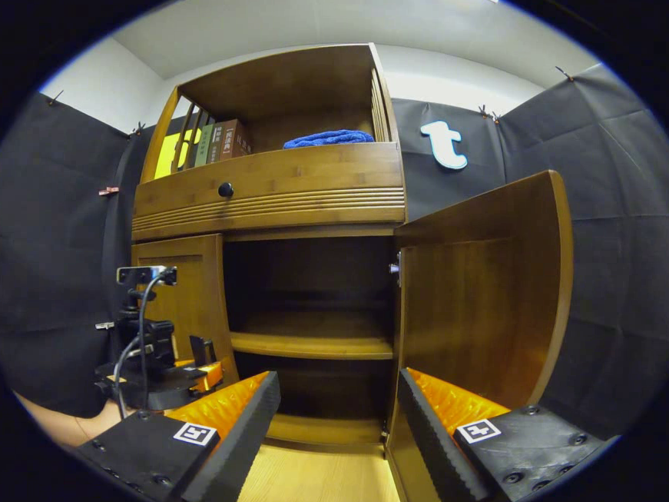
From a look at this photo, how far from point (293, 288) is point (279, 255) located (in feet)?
0.41

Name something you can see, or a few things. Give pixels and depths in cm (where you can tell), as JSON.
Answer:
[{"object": "bare shelf", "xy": [311, 341], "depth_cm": 42.4}, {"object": "pale wood floor", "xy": [319, 488]}]

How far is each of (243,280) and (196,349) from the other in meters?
0.52

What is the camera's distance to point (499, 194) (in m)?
0.11

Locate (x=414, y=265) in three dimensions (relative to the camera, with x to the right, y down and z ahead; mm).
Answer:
(94, 19, 277)

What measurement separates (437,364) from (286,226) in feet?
0.96

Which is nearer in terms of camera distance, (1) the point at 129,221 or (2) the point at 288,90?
(2) the point at 288,90

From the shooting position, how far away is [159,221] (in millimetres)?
386

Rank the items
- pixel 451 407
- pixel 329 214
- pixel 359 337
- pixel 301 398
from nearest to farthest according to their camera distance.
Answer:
pixel 451 407 → pixel 329 214 → pixel 359 337 → pixel 301 398

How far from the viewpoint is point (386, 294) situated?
735mm

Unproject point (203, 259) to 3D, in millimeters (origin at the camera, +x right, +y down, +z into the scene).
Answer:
(-217, 14, 367)

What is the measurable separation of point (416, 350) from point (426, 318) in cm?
6.1

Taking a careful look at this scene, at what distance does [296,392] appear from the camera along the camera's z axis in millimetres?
620

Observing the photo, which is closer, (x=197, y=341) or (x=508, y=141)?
(x=197, y=341)

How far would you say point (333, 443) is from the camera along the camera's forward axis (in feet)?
1.27

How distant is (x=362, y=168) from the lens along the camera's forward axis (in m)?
0.35

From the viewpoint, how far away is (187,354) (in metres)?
0.37

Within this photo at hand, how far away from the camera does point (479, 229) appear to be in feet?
0.44
